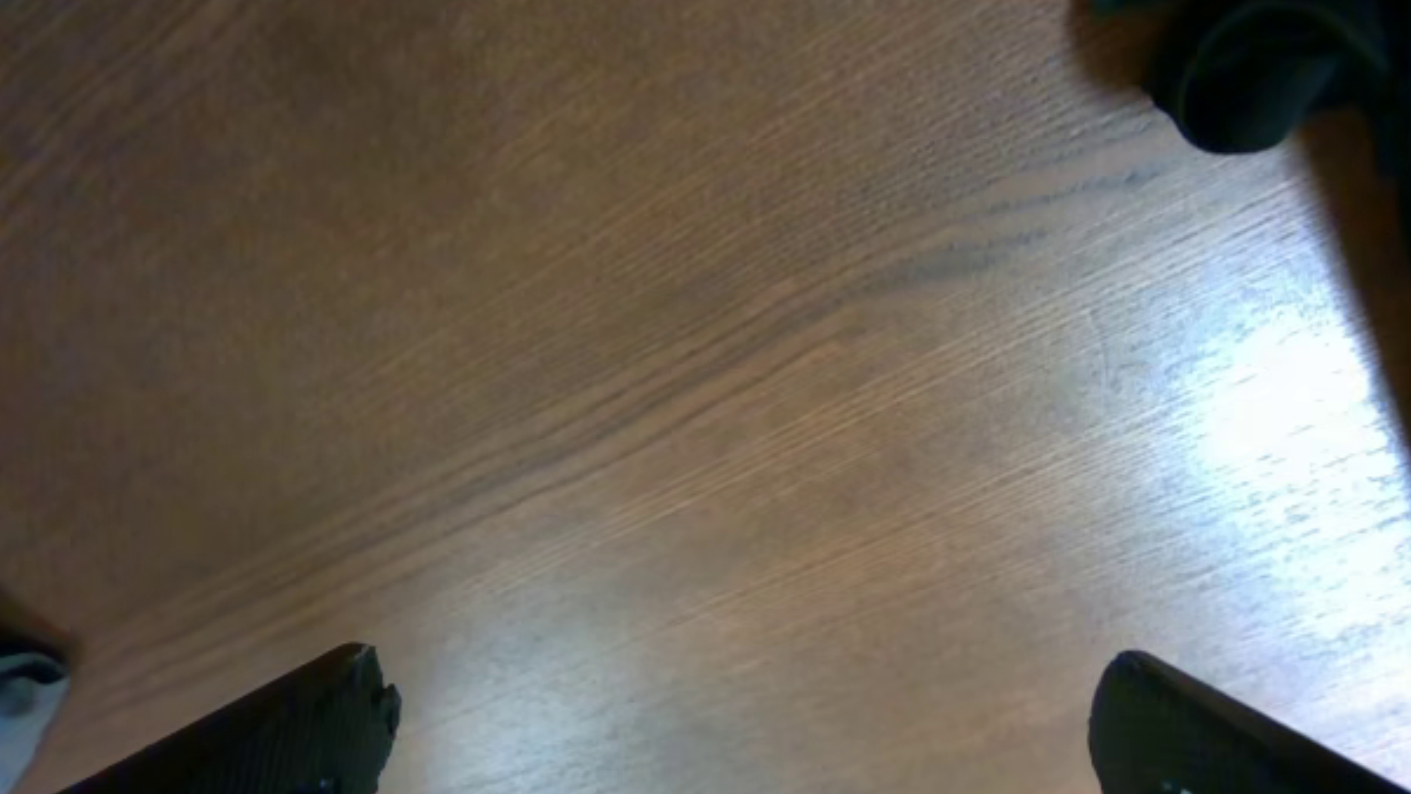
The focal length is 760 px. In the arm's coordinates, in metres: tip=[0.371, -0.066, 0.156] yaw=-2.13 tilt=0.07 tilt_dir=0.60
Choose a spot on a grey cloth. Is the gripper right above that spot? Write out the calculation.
Grey cloth: at (34, 668)
Where the gripper would land: (775, 316)
Gap right in the picture ≈ -0.321 m
Gap up in the picture ≈ -0.167 m
Picture right, in the arm's axes = (cos(yaw), sin(yaw)) = (cos(-2.13), sin(-2.13)) = (-0.531, -0.848)
Picture up, in the arm's axes = (-sin(yaw), cos(yaw)) = (0.848, -0.531)
Move = gap right · picture right + gap up · picture up = -0.321 · (-0.531, -0.848) + (-0.167) · (0.848, -0.531) = (0.029, 0.361) m
Goal = tip + move = (0.371, -0.066) + (0.029, 0.361) = (0.400, 0.295) m
Distance to move = √(0.029² + 0.361²) = 0.362 m
Lined up (within 0.02 m)? 0.362 ≥ 0.02, so no
